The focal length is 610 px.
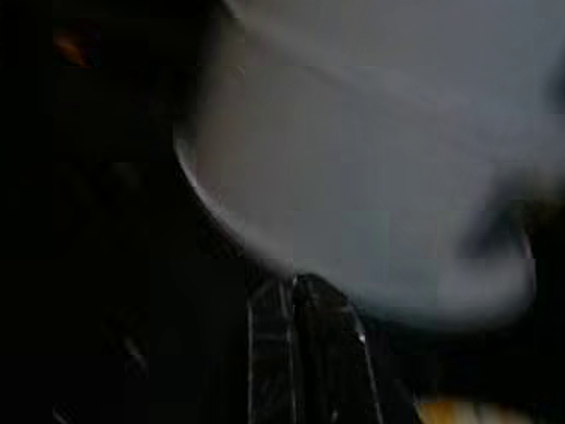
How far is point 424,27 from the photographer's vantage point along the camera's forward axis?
0.264 metres

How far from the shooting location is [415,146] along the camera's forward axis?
0.939 feet

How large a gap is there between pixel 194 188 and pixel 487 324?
183 millimetres

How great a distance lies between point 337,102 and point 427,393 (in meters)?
0.138

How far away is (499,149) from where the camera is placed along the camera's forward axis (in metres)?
0.282

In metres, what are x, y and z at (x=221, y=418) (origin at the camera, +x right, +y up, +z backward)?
(-0.007, -0.025, -0.072)

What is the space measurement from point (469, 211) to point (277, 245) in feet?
0.316

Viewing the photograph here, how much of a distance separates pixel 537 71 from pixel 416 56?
0.050m

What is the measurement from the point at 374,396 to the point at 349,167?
0.227 m

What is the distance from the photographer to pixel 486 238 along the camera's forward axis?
321 millimetres

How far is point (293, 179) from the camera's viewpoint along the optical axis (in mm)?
306

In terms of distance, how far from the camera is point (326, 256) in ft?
1.028

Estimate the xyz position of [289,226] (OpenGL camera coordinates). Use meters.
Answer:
(0.003, -0.006, -0.314)

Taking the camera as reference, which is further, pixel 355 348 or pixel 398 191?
pixel 398 191

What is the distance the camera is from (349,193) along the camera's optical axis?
299 mm

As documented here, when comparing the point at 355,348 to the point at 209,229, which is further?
the point at 209,229

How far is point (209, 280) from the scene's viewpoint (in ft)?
1.013

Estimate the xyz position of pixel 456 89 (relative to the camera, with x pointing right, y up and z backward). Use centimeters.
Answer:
(7.5, 5.4, -27.2)

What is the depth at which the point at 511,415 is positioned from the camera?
28.4 cm

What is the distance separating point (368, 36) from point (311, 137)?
0.053 meters
